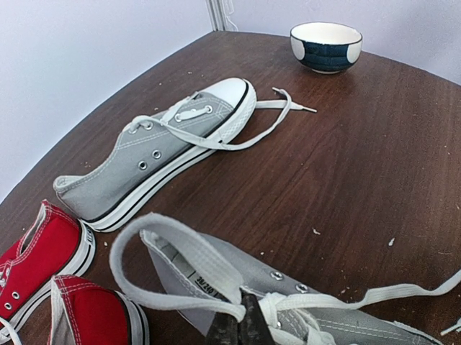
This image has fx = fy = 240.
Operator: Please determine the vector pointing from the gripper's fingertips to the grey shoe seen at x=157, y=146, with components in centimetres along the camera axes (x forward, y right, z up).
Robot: (13.0, -7.8, 8.4)
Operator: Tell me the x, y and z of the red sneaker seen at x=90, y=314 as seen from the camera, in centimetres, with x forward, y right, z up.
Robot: (12.7, -10.0, -9.2)
